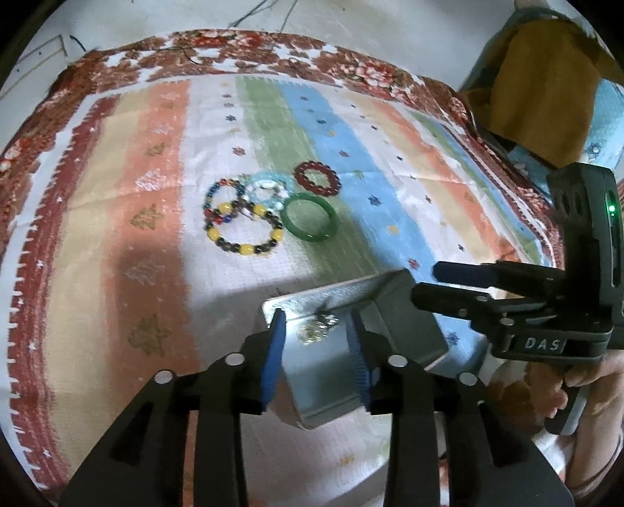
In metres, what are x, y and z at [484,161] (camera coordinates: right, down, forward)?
(0.733, -0.421, 0.793)

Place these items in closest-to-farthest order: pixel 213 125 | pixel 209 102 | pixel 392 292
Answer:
pixel 392 292 → pixel 213 125 → pixel 209 102

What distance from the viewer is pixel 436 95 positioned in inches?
35.54

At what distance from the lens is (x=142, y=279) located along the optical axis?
190 millimetres

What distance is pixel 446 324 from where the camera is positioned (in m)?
0.277

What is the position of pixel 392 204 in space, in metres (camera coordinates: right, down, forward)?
(0.126, -0.087, 0.375)

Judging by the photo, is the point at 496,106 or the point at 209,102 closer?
the point at 209,102

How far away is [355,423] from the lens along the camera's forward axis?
0.185 m

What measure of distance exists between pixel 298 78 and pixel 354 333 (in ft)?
2.449

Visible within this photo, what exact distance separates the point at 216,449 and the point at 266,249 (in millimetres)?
222

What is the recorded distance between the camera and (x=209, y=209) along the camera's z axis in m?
0.260

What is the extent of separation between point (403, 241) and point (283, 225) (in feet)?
0.585

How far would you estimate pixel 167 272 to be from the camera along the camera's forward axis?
8.04 inches

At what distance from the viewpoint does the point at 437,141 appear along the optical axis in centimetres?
66.0

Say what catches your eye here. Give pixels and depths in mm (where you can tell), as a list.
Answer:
- red bead bracelet (316, 177)
- small grey metal box (325, 374): 207 mm
- green bangle (310, 217)
- little shiny trinket (316, 329): 226 mm

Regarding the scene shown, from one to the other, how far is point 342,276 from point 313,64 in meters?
0.832

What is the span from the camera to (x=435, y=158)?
1.835 feet

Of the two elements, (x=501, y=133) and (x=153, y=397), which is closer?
(x=153, y=397)
